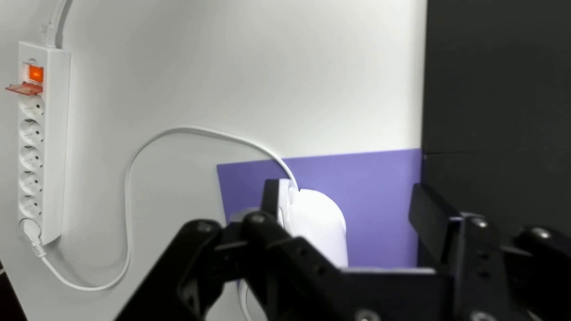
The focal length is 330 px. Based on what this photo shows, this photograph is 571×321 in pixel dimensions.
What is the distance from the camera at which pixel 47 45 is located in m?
0.470

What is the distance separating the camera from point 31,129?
1.611ft

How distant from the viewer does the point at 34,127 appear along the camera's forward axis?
0.490 metres

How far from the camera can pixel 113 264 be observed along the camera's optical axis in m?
0.585

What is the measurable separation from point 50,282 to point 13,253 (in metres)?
0.084

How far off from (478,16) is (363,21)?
0.142 metres

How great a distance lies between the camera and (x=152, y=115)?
1.635 feet

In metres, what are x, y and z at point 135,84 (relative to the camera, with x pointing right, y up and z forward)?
(-0.225, 0.116, 0.487)

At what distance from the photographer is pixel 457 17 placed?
41.6cm

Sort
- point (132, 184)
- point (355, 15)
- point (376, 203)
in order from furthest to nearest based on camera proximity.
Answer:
point (132, 184) > point (376, 203) > point (355, 15)

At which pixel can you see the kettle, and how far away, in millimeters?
[319, 218], 403 millimeters

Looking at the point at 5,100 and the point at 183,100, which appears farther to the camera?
the point at 5,100

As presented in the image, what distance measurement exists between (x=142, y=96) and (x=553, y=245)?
506 millimetres

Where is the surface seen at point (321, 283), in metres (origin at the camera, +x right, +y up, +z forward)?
(0.009, -0.030, 0.082)

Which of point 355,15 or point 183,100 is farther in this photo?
point 183,100

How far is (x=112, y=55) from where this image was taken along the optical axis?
47.9cm

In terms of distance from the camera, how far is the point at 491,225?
4.63 inches

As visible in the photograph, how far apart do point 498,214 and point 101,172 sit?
616 mm

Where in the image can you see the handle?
[283,200]
